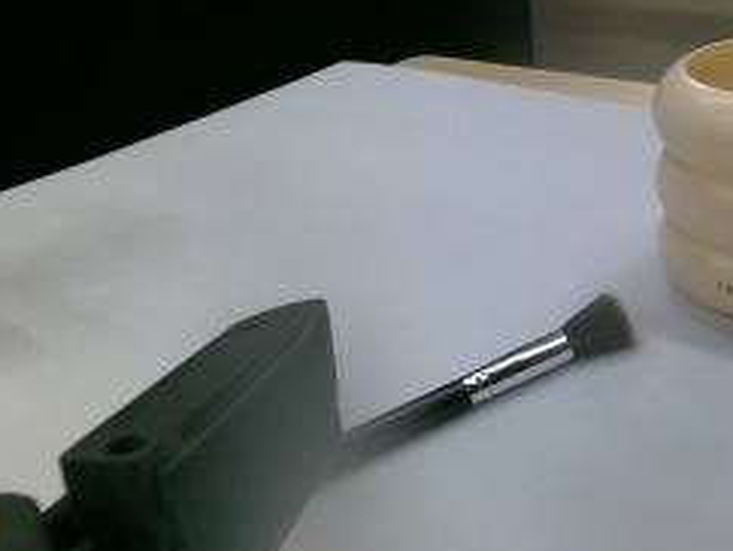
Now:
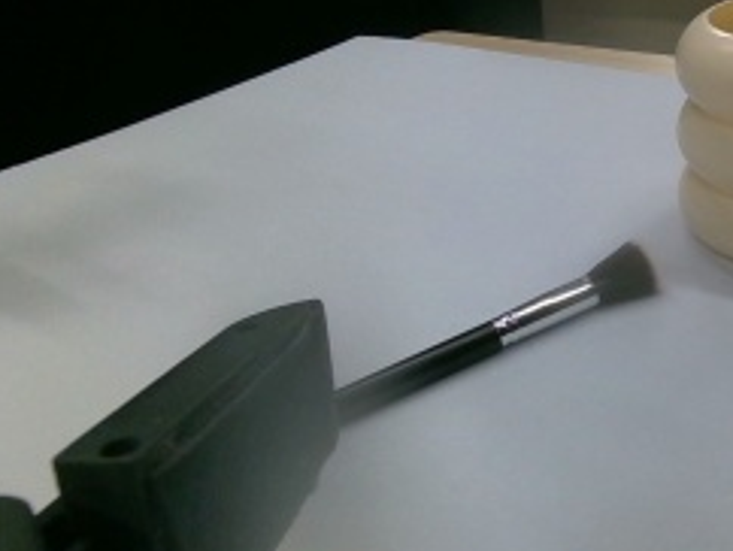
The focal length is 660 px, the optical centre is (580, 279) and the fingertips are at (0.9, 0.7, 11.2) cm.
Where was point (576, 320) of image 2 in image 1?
[549, 376]
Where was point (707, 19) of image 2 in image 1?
[684, 67]
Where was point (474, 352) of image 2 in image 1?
[445, 410]
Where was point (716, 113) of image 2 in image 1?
[693, 164]
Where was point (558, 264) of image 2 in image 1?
[534, 314]
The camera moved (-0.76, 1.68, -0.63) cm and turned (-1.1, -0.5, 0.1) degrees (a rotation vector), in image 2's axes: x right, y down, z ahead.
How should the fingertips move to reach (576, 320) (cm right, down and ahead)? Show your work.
Same point in image 1: (549, 376)
Lens distortion: small
Without the rotation = (549, 376) rotated by (1.1, 0.5, -0.1) degrees = (555, 363)
Shift in y = 363 - 320 = 43 px
Pixels from centre = 363 - 279 = 84 px
Depth = (focal length × move down - pixels from centre × move ahead) / shift = (660 × 1.68 - 84 × (-0.63)) / 43 = (1108.8 - (-52.92)) / 43 = 1161.72 / 43 = 27.0 cm
Right of the camera = (x - centre x) × depth / focal length = (576 - 580) × 27.0 / 660 = -0.2 cm
Down from the camera = (y - centre y) × depth / focal length = (320 - 279) × 27.0 / 660 = 1.7 cm
Offset = (right, down, depth) - fingertips = (-0.2, 1.7, 27.0) - (0.9, 0.7, 11.2) = (-1.1, 1.0, 15.8) cm
Is that point where the fingertips would close? no
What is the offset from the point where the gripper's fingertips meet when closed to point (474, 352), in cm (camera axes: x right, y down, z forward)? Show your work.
Same point in image 1: (445, 410)
Lens distortion: small
Without the rotation = (445, 410) rotated by (1.1, 0.5, -0.1) degrees = (452, 397)
Shift in y = 397 - 352 = 45 px
Pixels from centre = 397 - 279 = 118 px
Depth = (focal length × move down - pixels from centre × move ahead) / shift = (660 × 1.68 - 118 × (-0.63)) / 45 = (1108.8 - (-74.34)) / 45 = 1183.14 / 45 = 26.3 cm
Right of the camera = (x - centre x) × depth / focal length = (474 - 580) × 26.3 / 660 = -4.2 cm
Down from the camera = (y - centre y) × depth / focal length = (352 - 279) × 26.3 / 660 = 2.9 cm
Offset = (right, down, depth) - fingertips = (-4.2, 2.9, 26.3) - (0.9, 0.7, 11.2) = (-5.1, 2.2, 15.1) cm
Is that point where the fingertips would close? no
